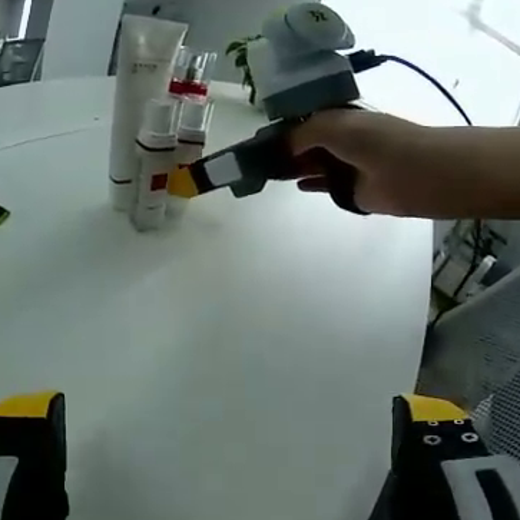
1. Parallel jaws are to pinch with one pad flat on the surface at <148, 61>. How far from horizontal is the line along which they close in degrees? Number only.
7
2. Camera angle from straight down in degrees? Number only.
54
